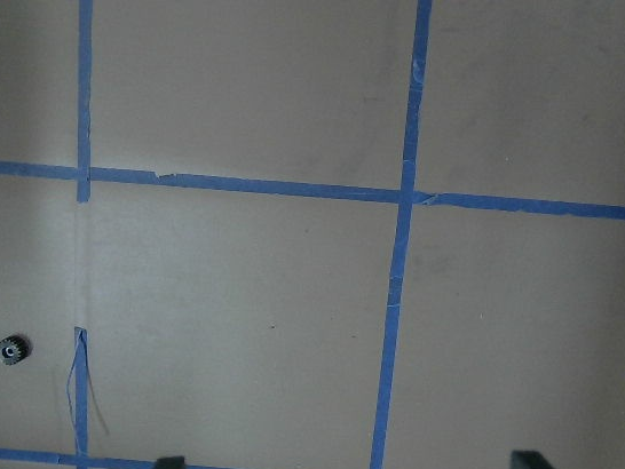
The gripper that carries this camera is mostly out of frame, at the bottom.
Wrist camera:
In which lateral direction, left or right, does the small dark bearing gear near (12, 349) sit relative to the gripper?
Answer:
left
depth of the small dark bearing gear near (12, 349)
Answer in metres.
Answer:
0.42
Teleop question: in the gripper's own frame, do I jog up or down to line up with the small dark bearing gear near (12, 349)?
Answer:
down
